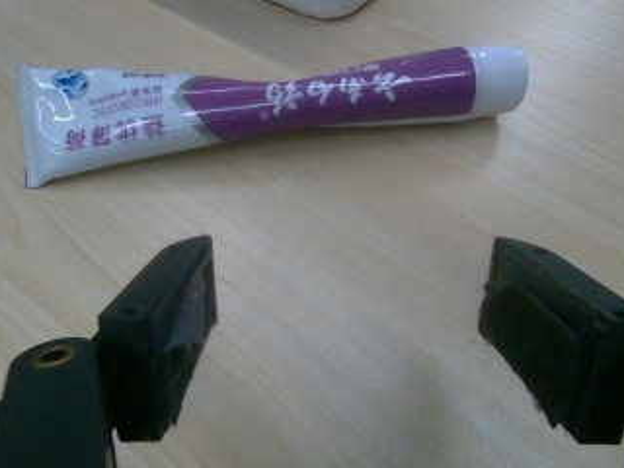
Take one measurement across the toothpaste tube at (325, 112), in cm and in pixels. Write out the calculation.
Physical span ≈ 19.0 cm
Endpoints: (25, 126), (518, 104)
Span in pixels = √((518 - 25)² + (126 - 104)²) = 493 px
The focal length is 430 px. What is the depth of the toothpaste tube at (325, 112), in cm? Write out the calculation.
Depth = focal length × physical span / span in pixels = 430 × 19.0 / 493 = 16.6 cm
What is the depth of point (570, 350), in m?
0.070
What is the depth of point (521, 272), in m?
0.085
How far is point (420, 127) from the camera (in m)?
0.183
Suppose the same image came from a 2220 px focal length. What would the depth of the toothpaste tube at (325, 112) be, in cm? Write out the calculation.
Depth = focal length × physical span / span in pixels = 2220 × 19.0 / 493 = 85.6 cm
